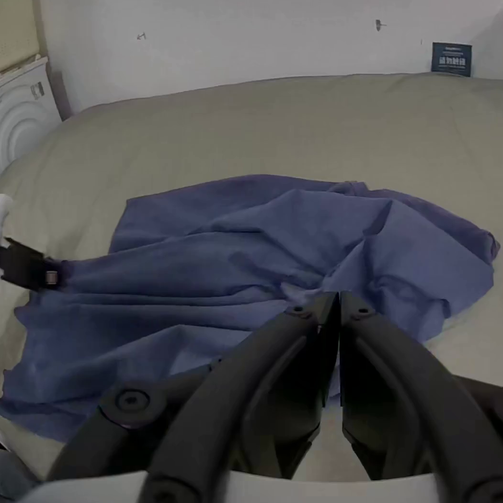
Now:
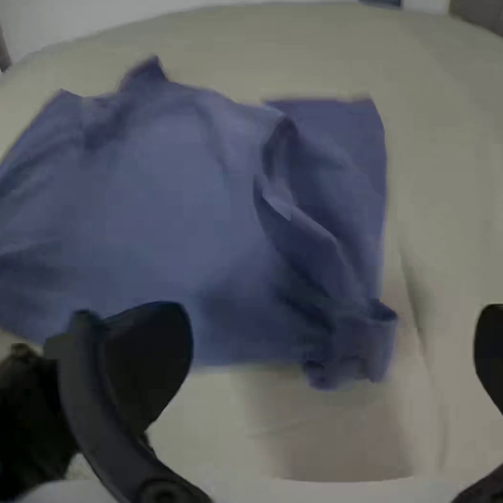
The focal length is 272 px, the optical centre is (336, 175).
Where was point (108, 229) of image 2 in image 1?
hidden
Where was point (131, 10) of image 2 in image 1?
[204, 74]
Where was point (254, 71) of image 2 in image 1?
[377, 160]
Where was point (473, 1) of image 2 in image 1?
out of view
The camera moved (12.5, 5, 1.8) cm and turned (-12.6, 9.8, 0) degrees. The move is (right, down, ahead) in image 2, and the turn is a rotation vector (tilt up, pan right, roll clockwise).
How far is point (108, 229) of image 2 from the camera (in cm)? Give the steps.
In image 1: hidden, so can't triangulate
Estimated depth ≈ 20.3 cm
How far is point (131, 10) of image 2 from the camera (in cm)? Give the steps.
In image 1: (204, 74)
Lens distortion: too large to triangulate
Estimated depth ≈ 74.1 cm
